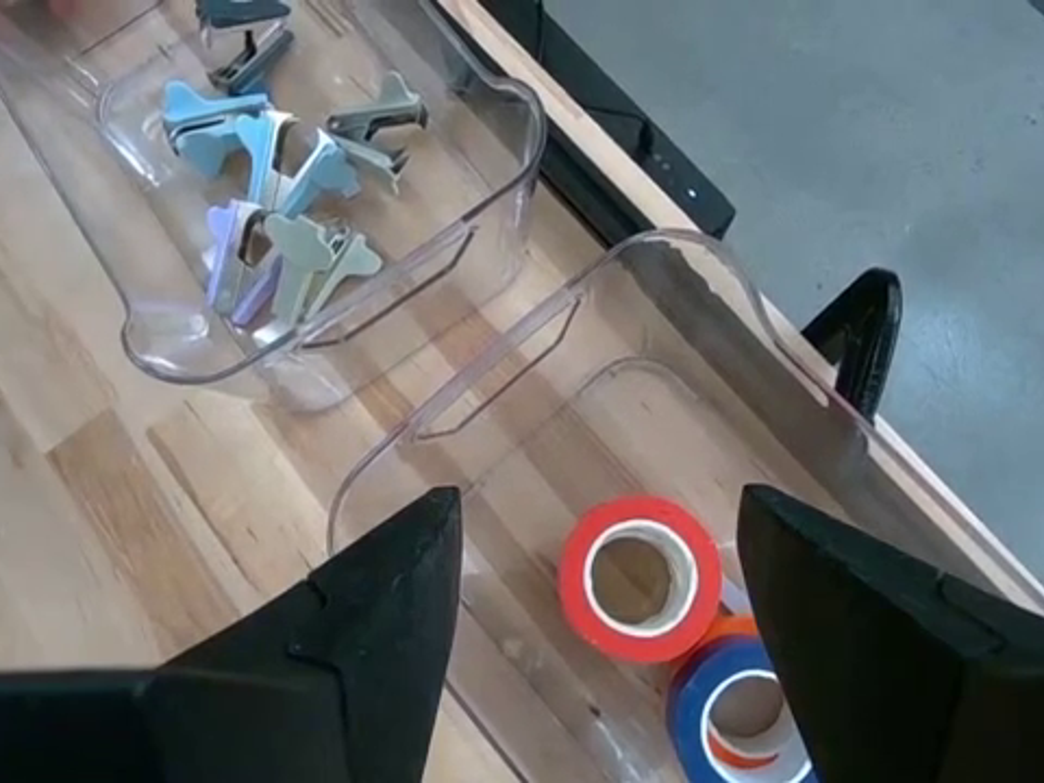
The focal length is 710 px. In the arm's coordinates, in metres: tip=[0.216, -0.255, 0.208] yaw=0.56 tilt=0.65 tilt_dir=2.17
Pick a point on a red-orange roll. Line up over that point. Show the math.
Red-orange roll: at (634, 577)
Going straight down, the gripper lands at: (584, 566)
Offset right in the picture ≈ 0.023 m
Offset up in the picture ≈ -0.001 m
Picture right, in the arm's axes = (cos(yaw), sin(yaw)) = (cos(0.56), sin(0.56)) = (0.847, 0.531)
Picture up, in the arm's axes = (-sin(yaw), cos(yaw)) = (-0.531, 0.847)
Move = offset right · picture right + offset up · picture up = 0.023 · (0.847, 0.531) + (-0.001) · (-0.531, 0.847) = (0.020, 0.011) m
Goal = tip + move = (0.216, -0.255) + (0.020, 0.011) = (0.236, -0.244) m
Distance to move = √(0.020² + 0.011²) = 0.023 m
Already lined up (within 0.02 m)? 0.023 ≥ 0.02, so no
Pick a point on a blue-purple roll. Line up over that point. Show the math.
Blue-purple roll: at (738, 707)
Going straight down, the gripper lands at: (584, 566)
Offset right in the picture ≈ 0.062 m
Offset up in the picture ≈ -0.053 m
Picture right, in the arm's axes = (cos(yaw), sin(yaw)) = (cos(0.56), sin(0.56)) = (0.847, 0.531)
Picture up, in the arm's axes = (-sin(yaw), cos(yaw)) = (-0.531, 0.847)
Move = offset right · picture right + offset up · picture up = 0.062 · (0.847, 0.531) + (-0.053) · (-0.531, 0.847) = (0.081, -0.012) m
Goal = tip + move = (0.216, -0.255) + (0.081, -0.012) = (0.297, -0.267) m
Distance to move = √(0.081² + (-0.012)²) = 0.082 m
Already lined up (within 0.02 m)? 0.082 ≥ 0.02, so no
